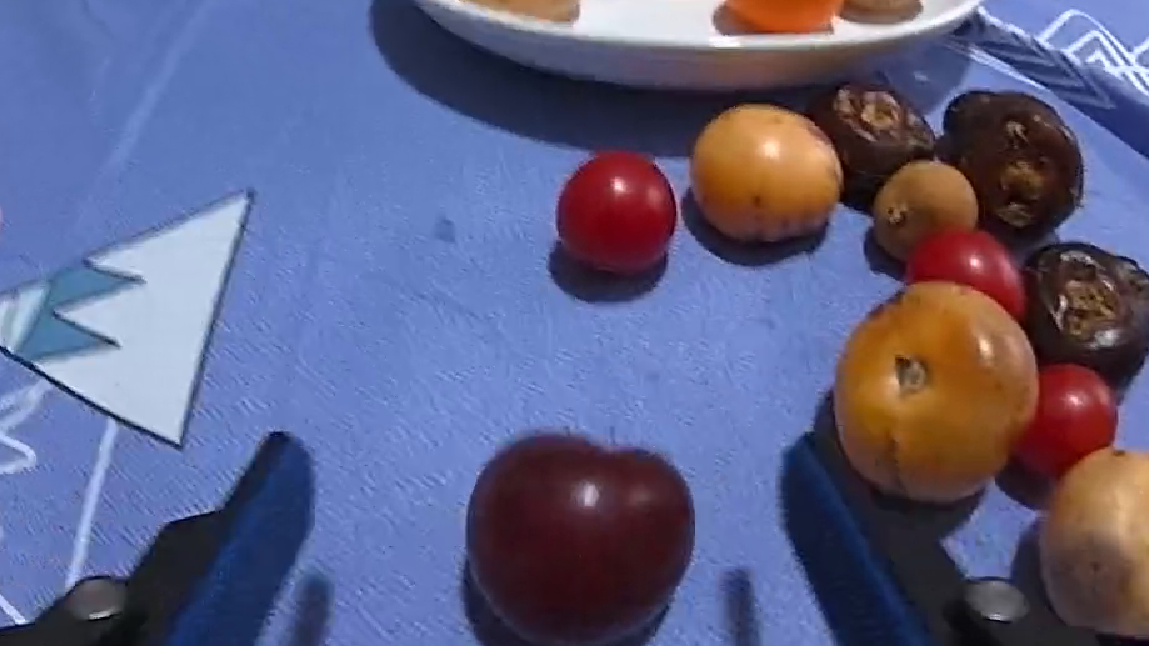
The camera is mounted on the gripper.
Which horizontal direction in the frame leads the large orange fruit at [934, 392] to the dark red plum?
left
If the robot picked up the red tomato at [615, 213], which horizontal direction would it need to carry it to reach the large orange fruit at [934, 392]?
right
which direction in depth does the dark red plum travel to get to the red tomato at [615, 213]: farther from the camera or closer to it?
farther
In the displayed image, does the large orange fruit at [934, 392] lie down or up relative to the red tomato at [615, 213]?
down
Which way does the white plate at [954, 13] need to move, left or right, to be horizontally centred in the photo?
left
From this view, does the red tomato at [615, 213] appear narrower than 0.06 meters?
yes
